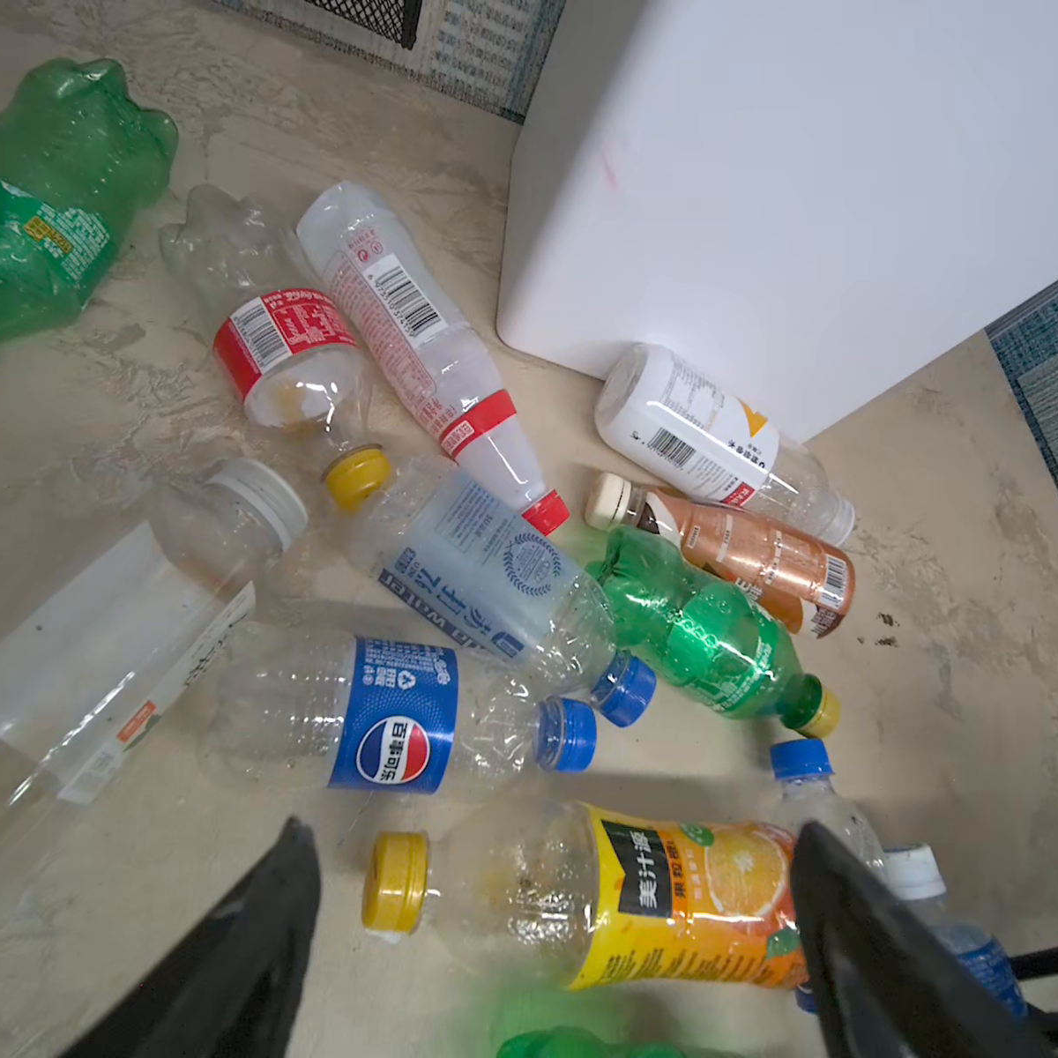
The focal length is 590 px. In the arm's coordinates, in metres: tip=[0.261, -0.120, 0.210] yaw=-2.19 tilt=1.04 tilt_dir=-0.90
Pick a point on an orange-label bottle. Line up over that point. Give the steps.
Orange-label bottle: pixel (659, 907)
Spot straight below the gripper: (386, 859)
Error right in the image ~ 0.103 m
Error up in the image ~ -0.016 m
Image right, in the arm's axes = (cos(yaw), sin(yaw)) = (cos(-2.19), sin(-2.19)) = (-0.580, -0.814)
Image up, in the arm's axes = (-sin(yaw), cos(yaw)) = (0.814, -0.580)
Move = error right * image right + error up * image up = 0.103 * (-0.580, -0.814) + (-0.016) * (0.814, -0.580) = (-0.073, -0.075) m
Target = tip + move = (0.261, -0.120) + (-0.073, -0.075) = (0.188, -0.195) m
Distance to move = sqrt((-0.073)**2 + (-0.075)**2) = 0.105 m
Lined up before the move (within 0.02 m)? 0.105 >= 0.02, so no
